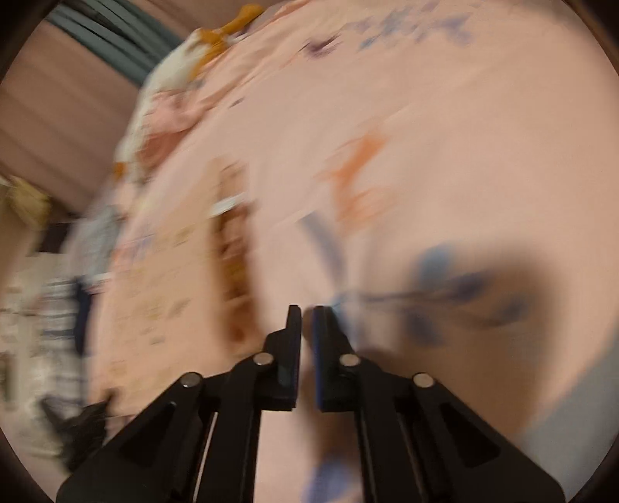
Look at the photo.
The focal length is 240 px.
(1) I'd like the distance from the camera to the spot at pixel (402, 299). (Unit: millimeters) Roughly is fine. Reply in plain English.
Solution: From where the picture was taken, the spot at pixel (402, 299) is about 112 millimeters away.
(2) Which is closer: the spot at pixel (359, 353), the spot at pixel (262, 396)? Reply in plain English.
Solution: Between the spot at pixel (262, 396) and the spot at pixel (359, 353), the nearer to the camera turns out to be the spot at pixel (262, 396).
(3) Estimate the camera's range to the spot at pixel (151, 130). (Unit: millimeters) Roughly is fine. Reply in plain English.
Solution: The spot at pixel (151, 130) appears at a camera distance of 418 millimeters.
(4) What's the depth of the spot at pixel (381, 130) in this frame? (Unit: millimeters) Roughly is fine. Reply in plain English.
Solution: As far as I can tell, the spot at pixel (381, 130) is 156 millimeters from the camera.
